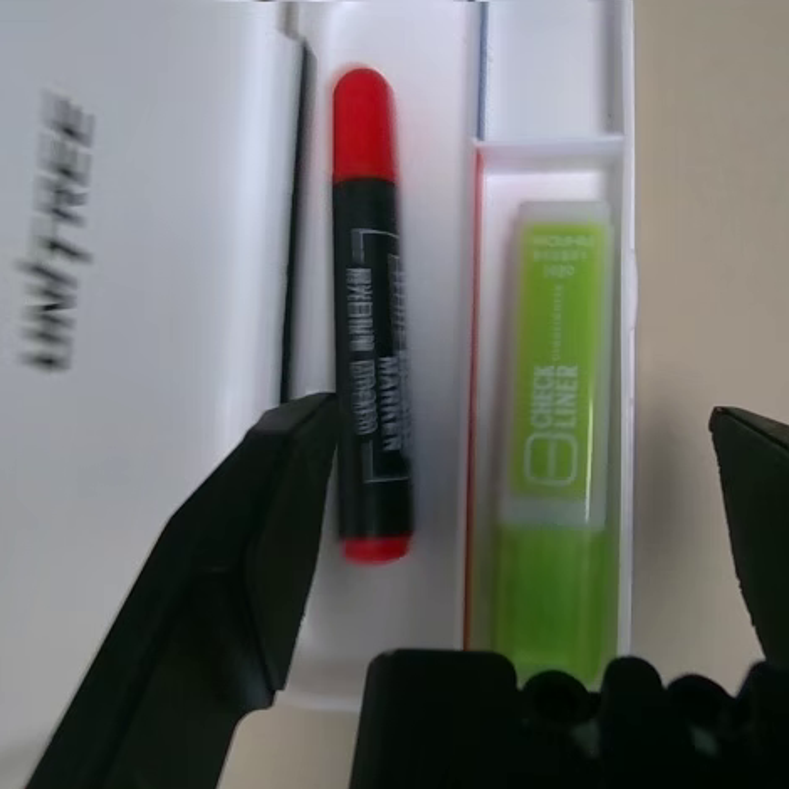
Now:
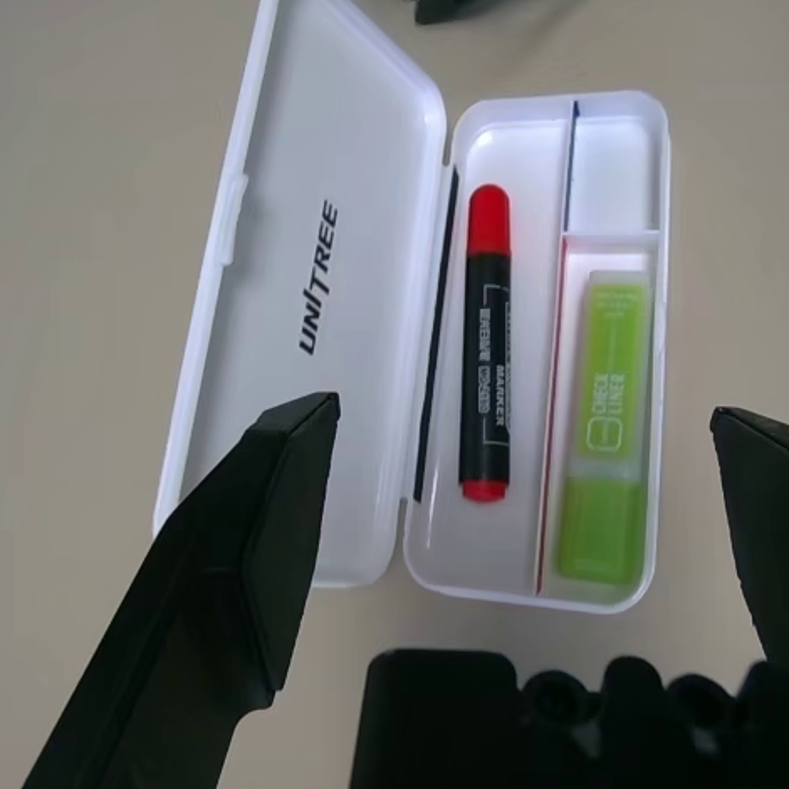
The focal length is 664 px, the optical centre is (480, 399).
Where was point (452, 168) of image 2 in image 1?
[300, 40]
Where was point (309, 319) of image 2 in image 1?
[45, 312]
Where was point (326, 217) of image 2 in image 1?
[65, 128]
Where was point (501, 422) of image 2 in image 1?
[394, 445]
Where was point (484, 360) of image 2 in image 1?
[363, 350]
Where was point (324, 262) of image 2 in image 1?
[73, 209]
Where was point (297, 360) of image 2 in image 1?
[25, 384]
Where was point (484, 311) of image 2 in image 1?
[359, 272]
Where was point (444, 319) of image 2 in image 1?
[302, 283]
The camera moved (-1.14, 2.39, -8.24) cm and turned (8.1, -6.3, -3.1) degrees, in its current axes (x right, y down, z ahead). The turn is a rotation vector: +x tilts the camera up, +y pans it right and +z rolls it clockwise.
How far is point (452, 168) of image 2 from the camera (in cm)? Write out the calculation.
Same point in image 1: (300, 40)
Lens distortion: small
Corrected for the turn = (300, 40) rotated by (-8.1, 6.3, 3.1) degrees = (401, 153)
Parallax in x = 401 − 452 = -51 px
Pixels from centre = 401 − 480 = -79 px
Depth = (focal length × move right − pixels from centre × move ahead) / parallax = (664 × (-1.14) − (-79) × (-8.24)) / (-51) = (-756.96 − 650.96) / (-51) = -1407.92 / (-51) = 27.6 cm
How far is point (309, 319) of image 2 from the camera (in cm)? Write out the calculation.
Same point in image 1: (45, 312)
Lens distortion: small
Corrected for the turn = (45, 312) rotated by (-8.1, 6.3, 3.1) degrees = (149, 389)
Parallax in x = 149 − 309 = -160 px
Pixels from centre = 149 − 480 = -331 px
Depth = (focal length × move right − pixels from centre × move ahead) / parallax = (664 × (-1.14) − (-331) × (-8.24)) / (-160) = (-756.96 − 2727.44) / (-160) = -3484.4 / (-160) = 21.8 cm
